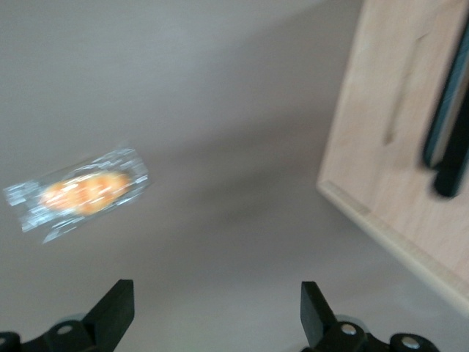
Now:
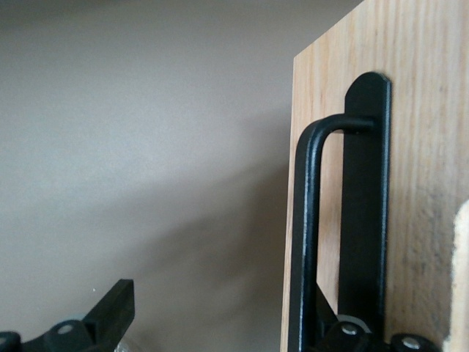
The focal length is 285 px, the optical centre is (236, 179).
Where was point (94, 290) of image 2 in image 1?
[96, 100]
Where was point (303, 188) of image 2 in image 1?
moved
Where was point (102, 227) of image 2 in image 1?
[103, 48]
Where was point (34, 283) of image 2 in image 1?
[51, 84]
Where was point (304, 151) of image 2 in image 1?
moved
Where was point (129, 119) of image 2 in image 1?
out of view
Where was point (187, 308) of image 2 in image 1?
[168, 132]
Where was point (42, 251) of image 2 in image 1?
[57, 60]
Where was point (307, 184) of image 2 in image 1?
moved
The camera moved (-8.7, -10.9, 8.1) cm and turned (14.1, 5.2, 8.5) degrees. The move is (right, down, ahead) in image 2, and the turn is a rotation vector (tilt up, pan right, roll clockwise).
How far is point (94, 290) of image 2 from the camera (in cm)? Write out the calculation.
Same point in image 1: (96, 100)
Lens distortion: small
With the camera's turn undone = (96, 100) rotated by (-14.1, -5.2, -8.5) degrees = (62, 193)
Disparity in y = 193 − 290 = -97 px
Pixels from centre = 193 − 179 = 14 px
Depth = (focal length × move down − pixels from centre × move ahead) / disparity = (285 × (-10.9) − 14 × 8.1) / (-97) = (-3106.5 − 113.4) / (-97) = -3219.9 / (-97) = 33.2 cm
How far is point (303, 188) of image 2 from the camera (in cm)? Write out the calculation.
Same point in image 1: it moved, so can't triangulate
Depth ≈ 11.4 cm
